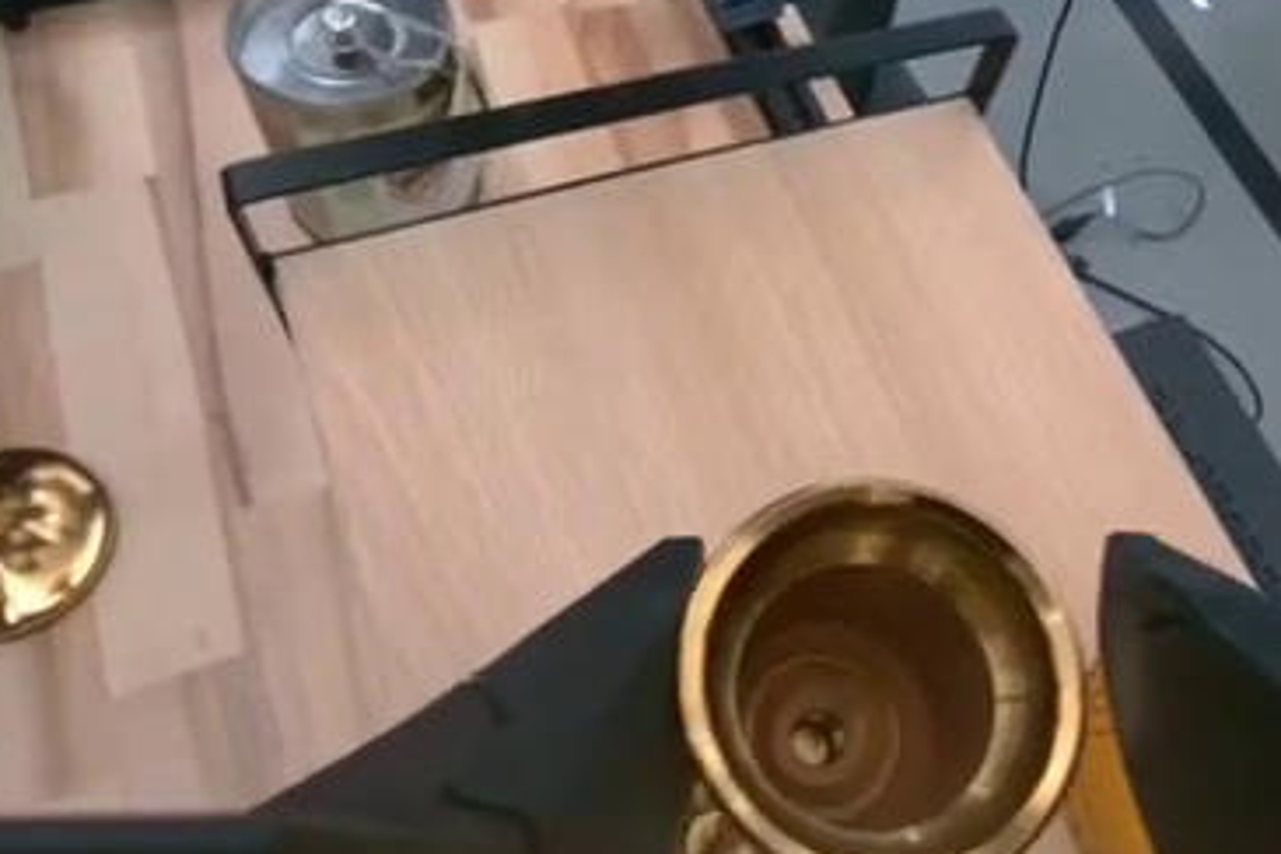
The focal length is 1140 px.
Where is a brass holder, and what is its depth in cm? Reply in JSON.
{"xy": [880, 656], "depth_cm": 10.4}
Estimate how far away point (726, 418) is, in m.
0.277
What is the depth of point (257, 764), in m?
0.358
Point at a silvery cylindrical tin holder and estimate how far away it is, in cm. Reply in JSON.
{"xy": [344, 50], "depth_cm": 38.8}
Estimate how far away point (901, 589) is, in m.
0.100
